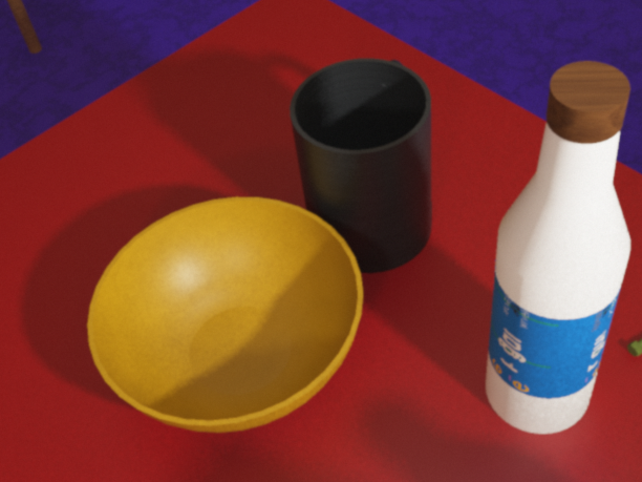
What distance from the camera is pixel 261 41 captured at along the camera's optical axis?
0.75m

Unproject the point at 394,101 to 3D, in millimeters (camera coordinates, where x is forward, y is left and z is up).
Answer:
(564, -48, 91)

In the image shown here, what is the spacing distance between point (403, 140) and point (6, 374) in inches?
11.62

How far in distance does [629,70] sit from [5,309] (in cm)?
137.7

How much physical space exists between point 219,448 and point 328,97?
231mm

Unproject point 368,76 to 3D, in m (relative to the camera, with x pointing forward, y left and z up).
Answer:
(0.556, -0.031, 0.105)

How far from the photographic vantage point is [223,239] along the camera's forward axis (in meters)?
0.57

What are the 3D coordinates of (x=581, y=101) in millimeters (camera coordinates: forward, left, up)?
(333, -100, 53)

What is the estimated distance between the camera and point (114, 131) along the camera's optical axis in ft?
2.29

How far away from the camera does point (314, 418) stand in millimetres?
517

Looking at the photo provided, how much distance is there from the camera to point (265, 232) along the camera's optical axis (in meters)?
0.57

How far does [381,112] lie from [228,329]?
175mm

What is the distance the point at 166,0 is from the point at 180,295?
1528mm

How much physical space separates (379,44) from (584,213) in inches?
15.78

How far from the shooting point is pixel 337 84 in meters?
0.56

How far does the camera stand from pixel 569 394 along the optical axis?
0.46m

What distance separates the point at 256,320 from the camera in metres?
0.56

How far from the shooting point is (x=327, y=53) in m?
0.73
